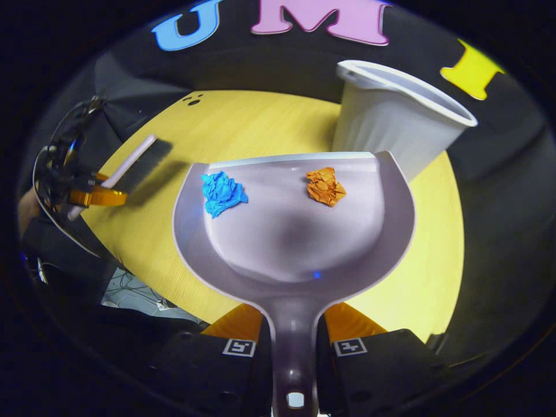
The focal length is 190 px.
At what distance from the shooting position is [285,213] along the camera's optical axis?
0.184 meters

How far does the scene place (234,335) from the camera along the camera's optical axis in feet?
0.244

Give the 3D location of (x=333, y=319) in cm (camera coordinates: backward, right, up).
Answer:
(-8.8, 3.2, -7.5)

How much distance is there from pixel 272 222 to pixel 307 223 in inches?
1.34

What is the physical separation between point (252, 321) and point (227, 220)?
0.120 metres

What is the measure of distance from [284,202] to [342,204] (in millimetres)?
59

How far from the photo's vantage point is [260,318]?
0.097 m

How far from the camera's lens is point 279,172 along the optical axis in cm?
20.2

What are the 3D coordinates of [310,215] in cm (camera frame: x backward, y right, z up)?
(-18.0, 3.2, -0.7)

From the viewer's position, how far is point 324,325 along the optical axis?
8.4cm

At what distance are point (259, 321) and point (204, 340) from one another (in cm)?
4.1

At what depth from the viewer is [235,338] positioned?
71 millimetres

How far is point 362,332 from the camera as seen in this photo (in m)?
0.069

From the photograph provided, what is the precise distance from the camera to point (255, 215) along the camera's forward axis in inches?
7.37

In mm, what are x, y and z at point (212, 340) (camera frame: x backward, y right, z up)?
(-62, -33, -70)

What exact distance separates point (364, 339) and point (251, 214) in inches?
6.26

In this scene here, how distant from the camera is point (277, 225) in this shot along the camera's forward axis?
0.180m
